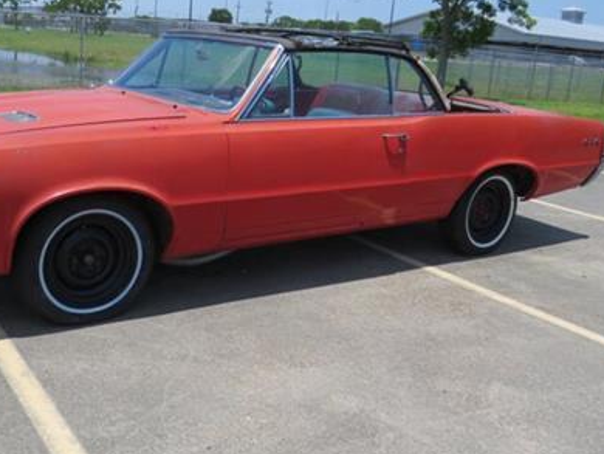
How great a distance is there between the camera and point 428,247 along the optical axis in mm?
6177

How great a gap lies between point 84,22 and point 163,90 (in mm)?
10908

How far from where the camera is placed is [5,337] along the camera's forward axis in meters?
3.75

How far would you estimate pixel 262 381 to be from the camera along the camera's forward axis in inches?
141

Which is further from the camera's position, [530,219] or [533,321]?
[530,219]

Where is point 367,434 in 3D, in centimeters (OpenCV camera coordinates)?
(28, 88, 325)

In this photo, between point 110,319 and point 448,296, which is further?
point 448,296

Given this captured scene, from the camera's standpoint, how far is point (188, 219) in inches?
163

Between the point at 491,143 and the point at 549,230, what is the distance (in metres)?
1.78

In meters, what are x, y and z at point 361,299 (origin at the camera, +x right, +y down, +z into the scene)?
(0.38, 0.46, 4.83)

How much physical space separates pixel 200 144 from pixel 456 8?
1811 cm

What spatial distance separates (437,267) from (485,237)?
67 centimetres

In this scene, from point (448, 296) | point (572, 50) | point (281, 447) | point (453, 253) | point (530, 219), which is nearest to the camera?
point (281, 447)

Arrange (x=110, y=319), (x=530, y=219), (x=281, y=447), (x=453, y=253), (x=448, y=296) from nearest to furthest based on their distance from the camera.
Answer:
(x=281, y=447), (x=110, y=319), (x=448, y=296), (x=453, y=253), (x=530, y=219)

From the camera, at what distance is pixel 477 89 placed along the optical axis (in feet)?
81.5

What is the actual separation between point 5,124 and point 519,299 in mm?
3470

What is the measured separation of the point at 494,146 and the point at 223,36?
223cm

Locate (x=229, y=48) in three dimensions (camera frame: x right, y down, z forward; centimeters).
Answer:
(-48, -119, 485)

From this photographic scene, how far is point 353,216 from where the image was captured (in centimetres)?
500

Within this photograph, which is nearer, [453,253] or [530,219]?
[453,253]

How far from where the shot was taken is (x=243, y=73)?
15.2ft

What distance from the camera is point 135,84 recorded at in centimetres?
517

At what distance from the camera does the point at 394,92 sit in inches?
209
